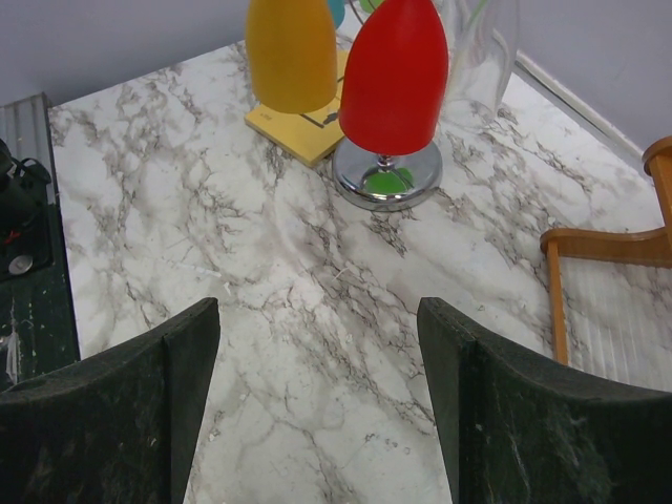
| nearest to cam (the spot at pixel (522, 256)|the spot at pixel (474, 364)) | the spot at pixel (474, 364) |
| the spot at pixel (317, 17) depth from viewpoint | 312 millimetres |
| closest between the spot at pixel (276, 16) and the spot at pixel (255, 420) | the spot at pixel (276, 16) |
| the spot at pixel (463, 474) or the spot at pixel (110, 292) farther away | the spot at pixel (110, 292) |
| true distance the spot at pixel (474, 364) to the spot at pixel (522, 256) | 422 millimetres |
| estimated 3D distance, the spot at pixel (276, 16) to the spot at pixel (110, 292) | 369 millimetres |
